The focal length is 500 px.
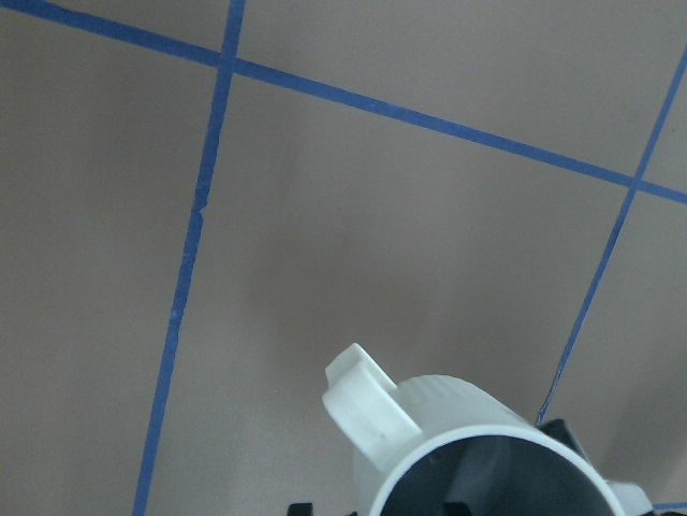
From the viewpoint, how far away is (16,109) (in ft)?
0.992

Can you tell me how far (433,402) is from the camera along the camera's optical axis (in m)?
0.189

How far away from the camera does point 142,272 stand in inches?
14.07

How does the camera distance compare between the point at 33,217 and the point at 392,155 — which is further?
the point at 392,155

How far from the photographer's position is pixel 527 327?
0.492 m

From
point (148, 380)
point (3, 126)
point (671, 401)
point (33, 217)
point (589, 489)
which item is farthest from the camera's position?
point (671, 401)

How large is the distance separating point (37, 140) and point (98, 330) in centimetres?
13.6

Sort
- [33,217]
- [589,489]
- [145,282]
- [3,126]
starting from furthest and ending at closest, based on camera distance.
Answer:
[145,282], [33,217], [3,126], [589,489]

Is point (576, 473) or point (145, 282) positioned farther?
point (145, 282)

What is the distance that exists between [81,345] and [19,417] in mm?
71

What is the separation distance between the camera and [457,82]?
0.387m

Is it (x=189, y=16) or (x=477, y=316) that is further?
(x=477, y=316)

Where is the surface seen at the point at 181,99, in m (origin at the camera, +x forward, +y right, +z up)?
(0.330, -0.107, 0.106)

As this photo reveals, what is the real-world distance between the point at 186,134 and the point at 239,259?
97 mm

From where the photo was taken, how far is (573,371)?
1.749ft

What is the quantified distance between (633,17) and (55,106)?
0.451m

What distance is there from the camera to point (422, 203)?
0.411 metres

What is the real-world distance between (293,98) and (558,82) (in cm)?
22.6

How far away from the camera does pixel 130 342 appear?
1.216ft

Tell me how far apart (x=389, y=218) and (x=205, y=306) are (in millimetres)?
160

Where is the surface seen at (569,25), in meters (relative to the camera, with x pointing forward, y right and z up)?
(0.401, 0.182, 0.190)

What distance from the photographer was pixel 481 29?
0.379 metres

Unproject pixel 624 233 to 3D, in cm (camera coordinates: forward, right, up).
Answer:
(49.3, 27.8, 2.6)
